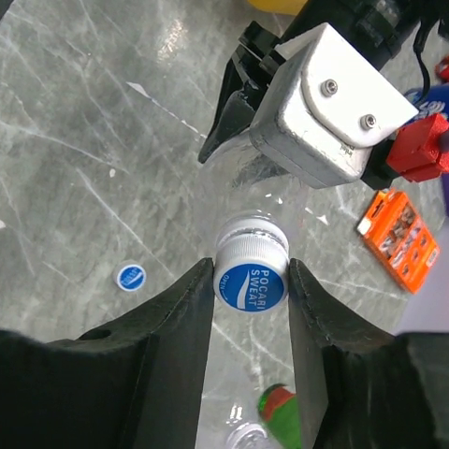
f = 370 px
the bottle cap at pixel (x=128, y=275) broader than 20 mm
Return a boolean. true
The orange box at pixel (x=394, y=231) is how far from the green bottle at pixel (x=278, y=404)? 31.5 cm
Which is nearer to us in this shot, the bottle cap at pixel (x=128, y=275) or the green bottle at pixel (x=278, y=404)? the bottle cap
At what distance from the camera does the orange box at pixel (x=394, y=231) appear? 59.1 cm
